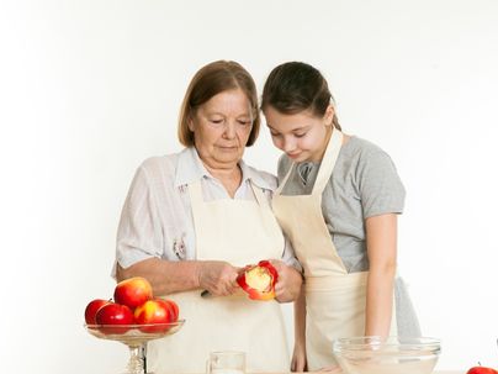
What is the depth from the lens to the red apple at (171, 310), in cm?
191.7
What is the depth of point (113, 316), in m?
1.848
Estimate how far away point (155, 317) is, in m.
1.874
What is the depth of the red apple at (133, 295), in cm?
191.3
